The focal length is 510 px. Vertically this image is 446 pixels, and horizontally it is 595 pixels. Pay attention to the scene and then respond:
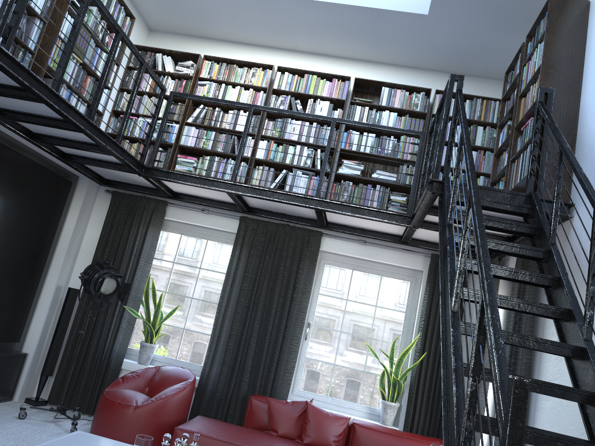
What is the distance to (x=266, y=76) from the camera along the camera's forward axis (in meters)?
5.93

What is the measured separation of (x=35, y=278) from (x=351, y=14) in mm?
4286

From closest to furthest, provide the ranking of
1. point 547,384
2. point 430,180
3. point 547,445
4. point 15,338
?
point 547,445 < point 547,384 < point 430,180 < point 15,338

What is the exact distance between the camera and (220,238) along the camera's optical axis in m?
5.89

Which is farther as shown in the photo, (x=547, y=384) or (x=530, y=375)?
(x=530, y=375)

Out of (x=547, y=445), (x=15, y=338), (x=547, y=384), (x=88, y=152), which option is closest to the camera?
(x=547, y=445)

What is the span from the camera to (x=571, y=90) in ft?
12.1

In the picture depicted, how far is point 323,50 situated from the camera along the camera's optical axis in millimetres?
6116

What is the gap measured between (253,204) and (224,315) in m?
1.22

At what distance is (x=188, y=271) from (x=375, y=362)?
229 centimetres

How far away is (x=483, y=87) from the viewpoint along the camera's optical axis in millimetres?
5899

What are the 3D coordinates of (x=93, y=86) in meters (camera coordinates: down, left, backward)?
(-1.15, 2.03, -5.12)

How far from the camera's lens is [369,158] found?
18.7ft

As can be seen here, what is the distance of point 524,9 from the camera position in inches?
184

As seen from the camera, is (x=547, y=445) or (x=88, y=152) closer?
(x=547, y=445)

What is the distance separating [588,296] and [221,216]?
13.7ft

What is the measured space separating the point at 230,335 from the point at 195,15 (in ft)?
12.0

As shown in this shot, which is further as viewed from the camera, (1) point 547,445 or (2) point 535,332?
(2) point 535,332

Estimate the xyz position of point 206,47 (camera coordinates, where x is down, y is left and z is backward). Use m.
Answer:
(-1.92, 1.13, -6.41)

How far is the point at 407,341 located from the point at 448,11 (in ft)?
11.0

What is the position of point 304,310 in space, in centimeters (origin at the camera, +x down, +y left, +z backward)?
(114, -8, -540)

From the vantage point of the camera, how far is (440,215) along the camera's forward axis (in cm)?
338

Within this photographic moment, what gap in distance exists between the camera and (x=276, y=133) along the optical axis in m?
5.73
